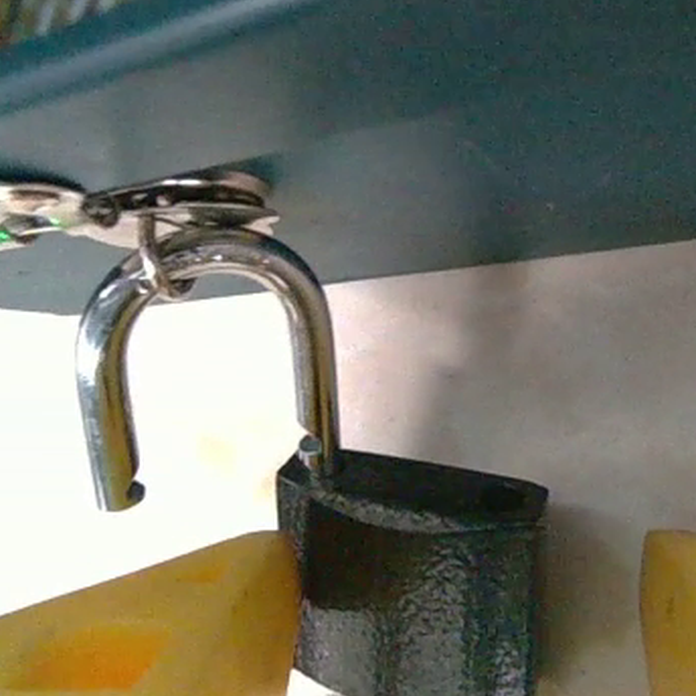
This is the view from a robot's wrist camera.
Would the shackle at <191, 253> have to move rightward in the picture to reach its centre? -> yes
If the shackle at <191, 253> were slid straight toward the padlock at <415, 551>, would it move left or right across the image? -> right
